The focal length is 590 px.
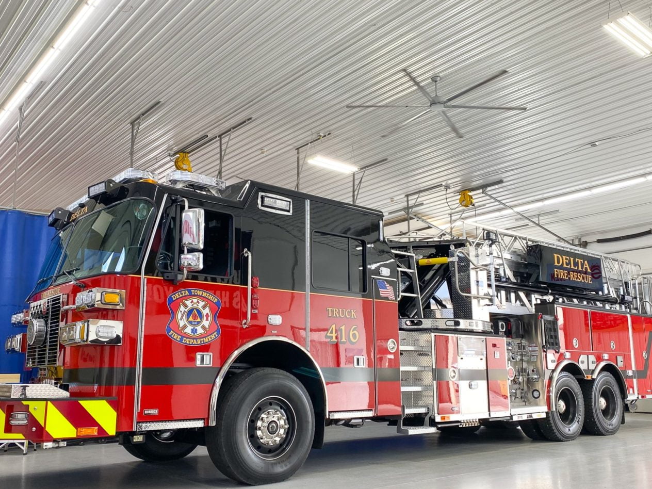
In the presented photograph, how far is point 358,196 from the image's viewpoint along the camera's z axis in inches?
685

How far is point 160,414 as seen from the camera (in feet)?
17.0

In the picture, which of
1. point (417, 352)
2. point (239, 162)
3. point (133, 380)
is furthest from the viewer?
point (239, 162)

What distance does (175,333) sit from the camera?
5.38m

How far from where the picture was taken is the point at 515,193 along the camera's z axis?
1681 centimetres

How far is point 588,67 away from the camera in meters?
10.4

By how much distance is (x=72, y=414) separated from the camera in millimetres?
4751

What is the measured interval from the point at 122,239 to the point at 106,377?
4.18 feet

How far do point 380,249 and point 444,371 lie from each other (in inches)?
73.2

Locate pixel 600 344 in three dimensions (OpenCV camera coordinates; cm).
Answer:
(487, 178, 1047)

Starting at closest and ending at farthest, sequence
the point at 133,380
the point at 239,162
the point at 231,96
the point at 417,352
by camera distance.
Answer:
the point at 133,380 → the point at 417,352 → the point at 231,96 → the point at 239,162

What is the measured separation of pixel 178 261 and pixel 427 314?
4.47 metres

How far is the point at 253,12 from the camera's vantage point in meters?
8.81

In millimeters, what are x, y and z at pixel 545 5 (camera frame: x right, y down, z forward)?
(3217, -3484, 8787)

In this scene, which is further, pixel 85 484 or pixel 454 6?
pixel 454 6

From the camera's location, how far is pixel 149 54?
9913 millimetres

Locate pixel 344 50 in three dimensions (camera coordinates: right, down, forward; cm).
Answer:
(30, -319, 990)

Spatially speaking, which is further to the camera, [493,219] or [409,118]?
[493,219]

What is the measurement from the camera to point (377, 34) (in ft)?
30.9

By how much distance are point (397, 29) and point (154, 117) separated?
551 cm

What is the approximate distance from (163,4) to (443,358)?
6.33 meters

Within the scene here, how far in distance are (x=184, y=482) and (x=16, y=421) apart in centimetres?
206

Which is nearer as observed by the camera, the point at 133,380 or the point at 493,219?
the point at 133,380
